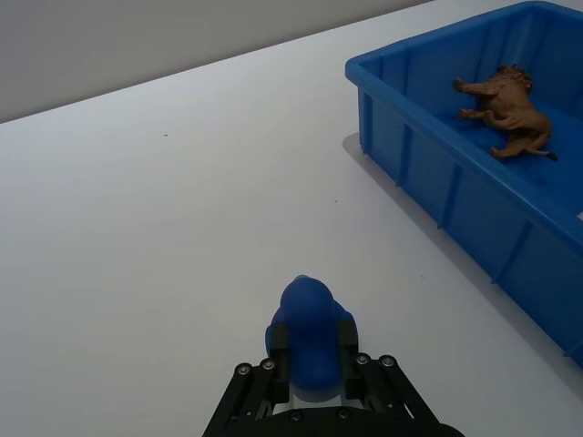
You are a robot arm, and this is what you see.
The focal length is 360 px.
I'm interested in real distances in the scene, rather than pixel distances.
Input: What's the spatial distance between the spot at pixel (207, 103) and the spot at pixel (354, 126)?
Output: Looks like 162mm.
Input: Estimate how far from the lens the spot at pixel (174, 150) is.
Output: 329mm.
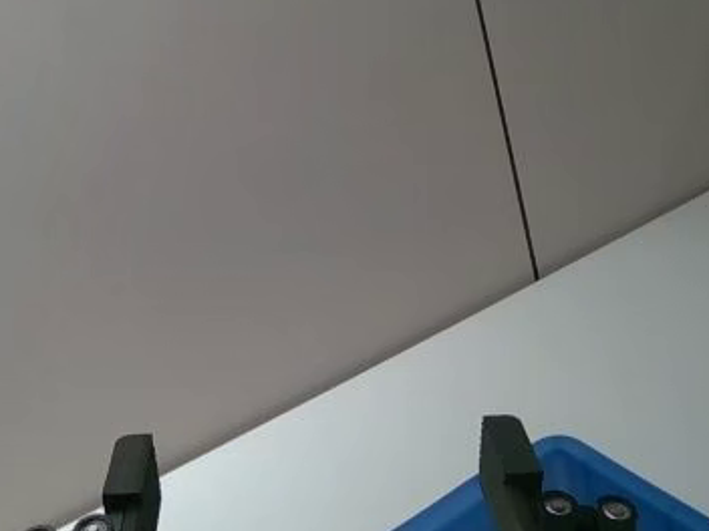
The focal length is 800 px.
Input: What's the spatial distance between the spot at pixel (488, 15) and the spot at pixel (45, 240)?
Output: Looks like 373mm.
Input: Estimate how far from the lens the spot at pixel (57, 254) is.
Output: 512mm.
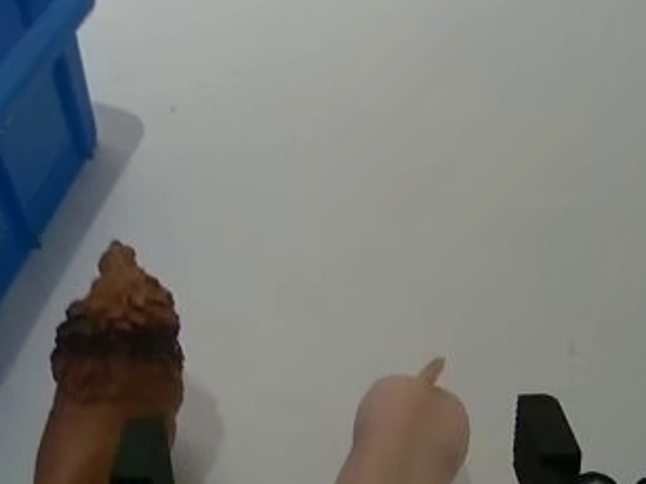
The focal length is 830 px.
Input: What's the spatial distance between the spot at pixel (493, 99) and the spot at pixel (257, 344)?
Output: Looks like 153mm.
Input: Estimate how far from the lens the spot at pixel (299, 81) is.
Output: 358mm.
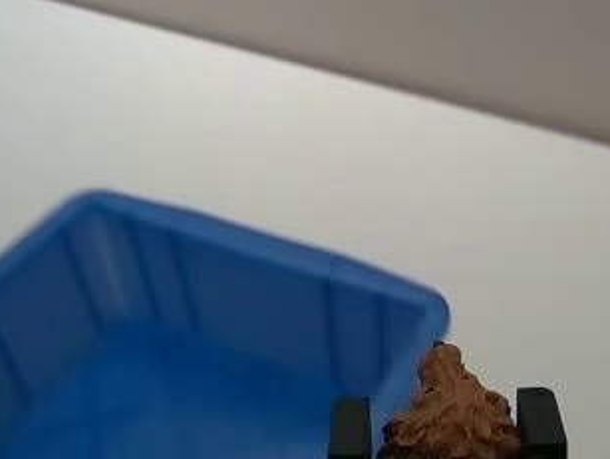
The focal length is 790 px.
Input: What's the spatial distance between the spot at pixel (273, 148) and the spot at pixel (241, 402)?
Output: Looks like 198mm.
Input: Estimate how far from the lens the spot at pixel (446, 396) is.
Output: 163mm.
